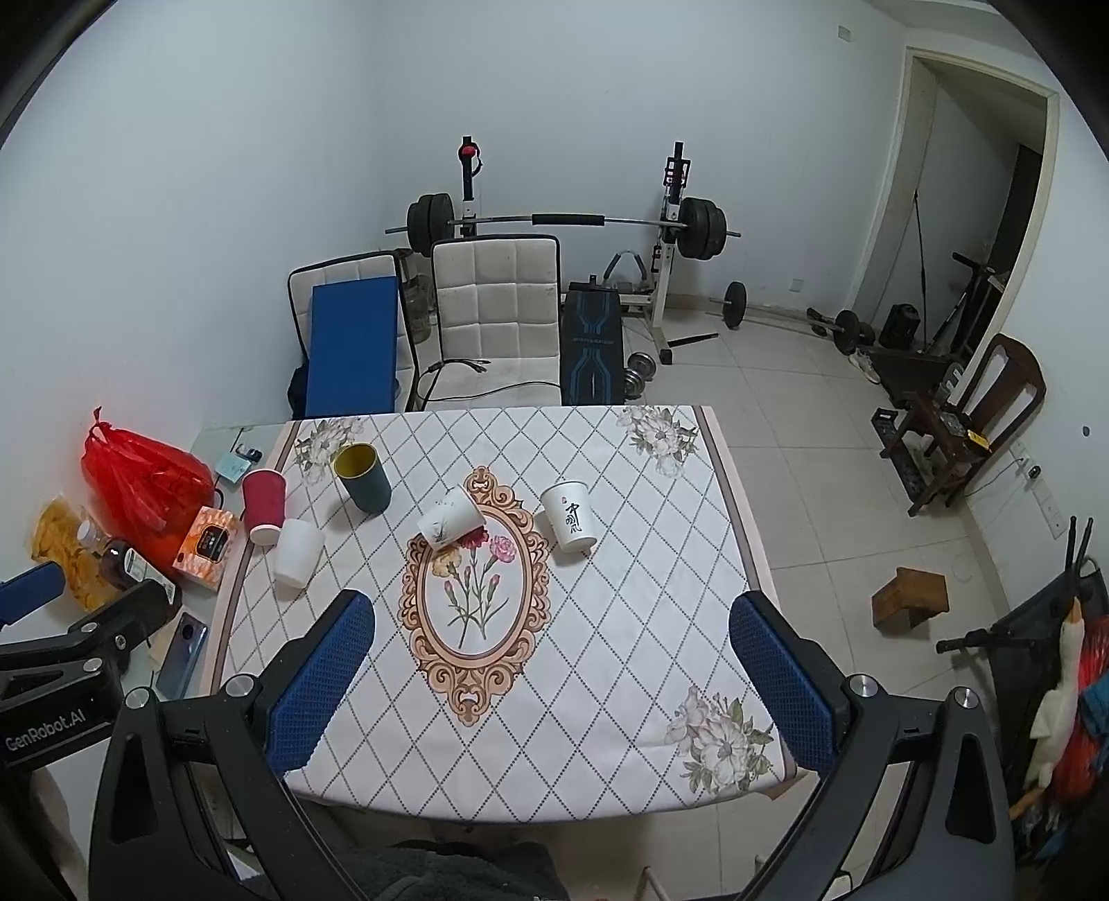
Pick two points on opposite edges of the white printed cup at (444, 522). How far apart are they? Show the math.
Physical size ≈ 8.5 cm
Endpoints: (423, 537), (473, 503)
Size in pixels = sqrt((473 - 423)^2 + (537 - 503)^2) = 60 px
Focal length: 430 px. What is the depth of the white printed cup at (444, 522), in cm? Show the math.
Depth = focal length * physical size / size in pixels = 430 * 8.5 / 60 = 60.9 cm
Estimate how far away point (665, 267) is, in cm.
198.1
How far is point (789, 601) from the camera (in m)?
1.239
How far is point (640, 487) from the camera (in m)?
0.671
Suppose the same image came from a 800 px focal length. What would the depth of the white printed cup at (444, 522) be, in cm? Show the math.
Depth = focal length * physical size / size in pixels = 800 * 8.5 / 60 = 113.3 cm
